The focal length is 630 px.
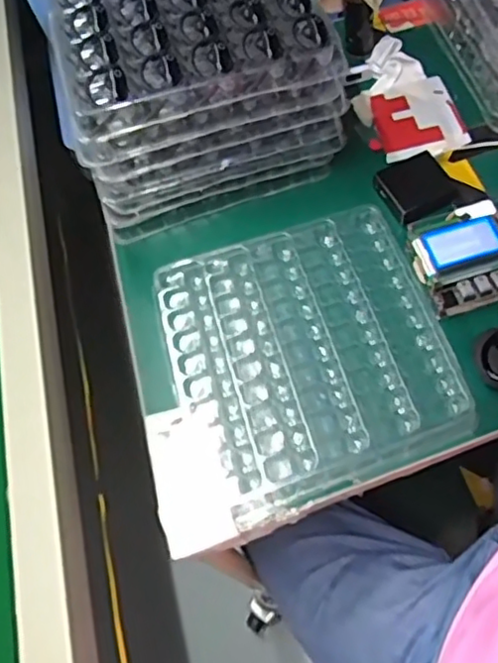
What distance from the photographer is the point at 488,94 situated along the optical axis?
0.703 m

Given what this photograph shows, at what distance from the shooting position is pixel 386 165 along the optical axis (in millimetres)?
704

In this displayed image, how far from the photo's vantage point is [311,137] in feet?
2.160

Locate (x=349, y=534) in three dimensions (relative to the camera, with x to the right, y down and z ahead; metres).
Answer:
(0.123, 0.236, 0.789)

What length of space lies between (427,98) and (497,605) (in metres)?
0.558

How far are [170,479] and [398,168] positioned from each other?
397mm

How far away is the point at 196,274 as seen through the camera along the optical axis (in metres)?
0.683

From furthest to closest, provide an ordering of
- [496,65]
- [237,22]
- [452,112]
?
1. [452,112]
2. [496,65]
3. [237,22]

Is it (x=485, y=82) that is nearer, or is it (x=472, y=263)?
(x=472, y=263)

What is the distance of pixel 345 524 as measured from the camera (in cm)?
80.2

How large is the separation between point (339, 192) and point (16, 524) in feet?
1.500

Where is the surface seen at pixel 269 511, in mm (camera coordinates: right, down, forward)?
(21, 152, 582)

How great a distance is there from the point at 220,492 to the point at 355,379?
154mm

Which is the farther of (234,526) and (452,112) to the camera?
(452,112)

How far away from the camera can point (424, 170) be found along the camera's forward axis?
68.1 cm

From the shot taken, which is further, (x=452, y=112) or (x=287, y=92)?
(x=452, y=112)

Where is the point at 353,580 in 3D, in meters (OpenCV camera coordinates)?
(0.118, 0.264, 0.729)

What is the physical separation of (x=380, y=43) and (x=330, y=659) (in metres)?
0.729

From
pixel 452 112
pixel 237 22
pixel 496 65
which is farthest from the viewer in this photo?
pixel 452 112

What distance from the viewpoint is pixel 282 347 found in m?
0.627

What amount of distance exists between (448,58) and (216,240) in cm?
39.6

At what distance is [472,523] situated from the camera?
112.9 cm

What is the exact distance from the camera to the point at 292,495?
1.899 feet
